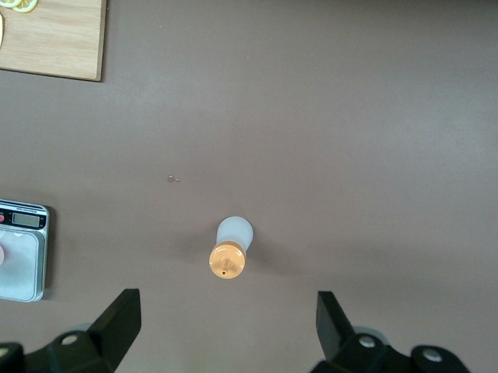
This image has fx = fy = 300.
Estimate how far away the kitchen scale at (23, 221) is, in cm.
60.9
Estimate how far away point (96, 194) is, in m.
0.606
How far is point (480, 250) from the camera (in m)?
0.586
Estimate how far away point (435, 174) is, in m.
0.573
